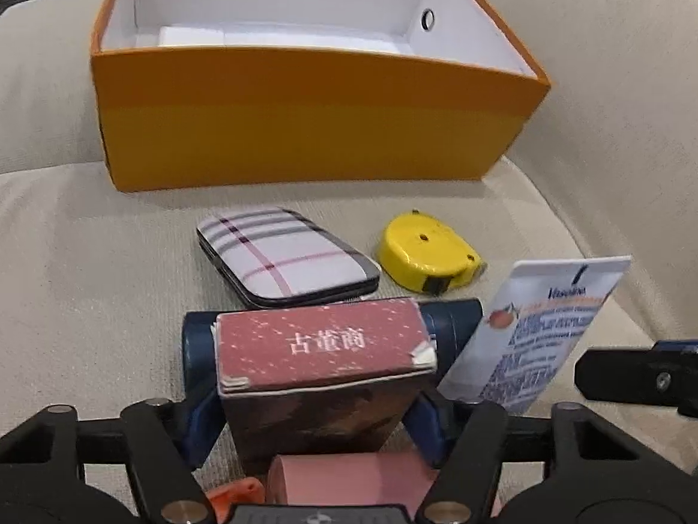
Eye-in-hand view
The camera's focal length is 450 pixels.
Planning a pinch grasp: is the yellow tape measure narrower than the 0.03 metres finger gap? No
How far off is the orange box from whoever took this picture? About 0.26 metres from the camera.
Which is at less depth: the plaid case or the red book? The red book sits closer.
